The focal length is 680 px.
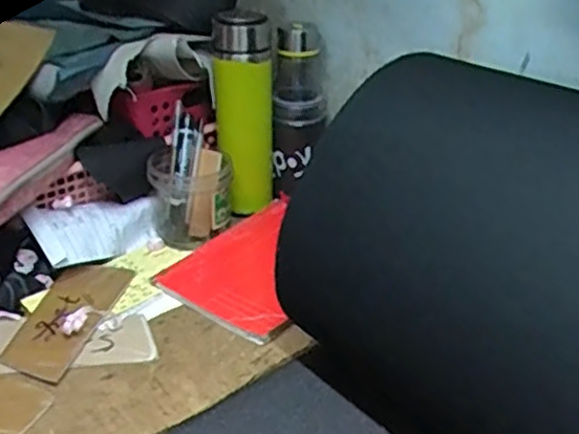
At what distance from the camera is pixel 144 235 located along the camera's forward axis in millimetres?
740

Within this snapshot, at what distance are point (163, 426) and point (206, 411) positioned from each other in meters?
0.035

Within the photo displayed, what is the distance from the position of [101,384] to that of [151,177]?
235 millimetres

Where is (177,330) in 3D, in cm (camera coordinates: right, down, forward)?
(-10.3, 10.5, 62.9)

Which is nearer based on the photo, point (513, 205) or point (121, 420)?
point (513, 205)

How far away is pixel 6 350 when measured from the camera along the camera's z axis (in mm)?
593

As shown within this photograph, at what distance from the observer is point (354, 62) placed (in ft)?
2.431

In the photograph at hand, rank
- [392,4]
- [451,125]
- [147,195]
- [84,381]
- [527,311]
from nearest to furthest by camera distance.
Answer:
[451,125] < [527,311] < [84,381] < [392,4] < [147,195]

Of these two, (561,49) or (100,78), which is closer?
(561,49)

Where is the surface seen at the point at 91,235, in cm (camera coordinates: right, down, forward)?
(-20.5, 1.9, 70.6)

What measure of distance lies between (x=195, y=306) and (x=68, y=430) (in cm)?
17.8

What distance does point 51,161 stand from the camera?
66.6cm

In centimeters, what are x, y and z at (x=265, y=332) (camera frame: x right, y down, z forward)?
(-2.1, 10.4, 61.3)

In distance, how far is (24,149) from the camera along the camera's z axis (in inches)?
25.82

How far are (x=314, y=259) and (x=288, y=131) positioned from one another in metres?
0.312

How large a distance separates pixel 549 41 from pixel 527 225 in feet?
0.567

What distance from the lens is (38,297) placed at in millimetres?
662

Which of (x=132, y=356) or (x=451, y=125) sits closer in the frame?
(x=451, y=125)

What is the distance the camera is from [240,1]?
803mm

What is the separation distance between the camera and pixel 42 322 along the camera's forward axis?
24.30 inches

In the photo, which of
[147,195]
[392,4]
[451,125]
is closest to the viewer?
[451,125]

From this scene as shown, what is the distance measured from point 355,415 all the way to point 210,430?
112 mm

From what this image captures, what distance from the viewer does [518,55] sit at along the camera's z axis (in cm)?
58.3
